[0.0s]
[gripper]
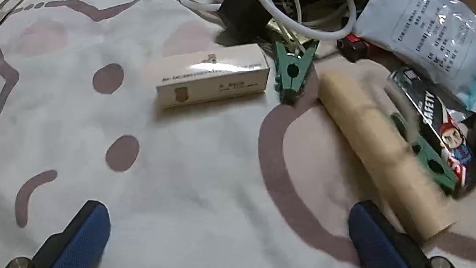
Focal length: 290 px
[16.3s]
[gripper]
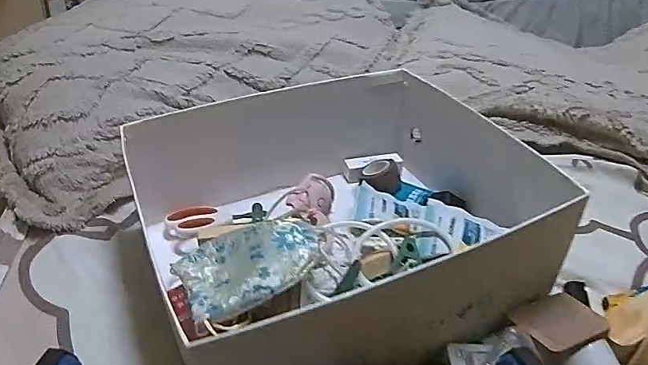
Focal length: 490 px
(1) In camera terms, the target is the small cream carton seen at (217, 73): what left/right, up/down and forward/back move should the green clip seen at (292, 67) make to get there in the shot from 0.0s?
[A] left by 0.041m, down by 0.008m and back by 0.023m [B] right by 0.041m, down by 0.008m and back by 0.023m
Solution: [A]
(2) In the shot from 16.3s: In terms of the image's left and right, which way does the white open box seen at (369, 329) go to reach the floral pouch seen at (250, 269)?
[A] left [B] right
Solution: [A]
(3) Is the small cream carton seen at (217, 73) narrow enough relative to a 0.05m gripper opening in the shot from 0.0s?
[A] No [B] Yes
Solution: [B]
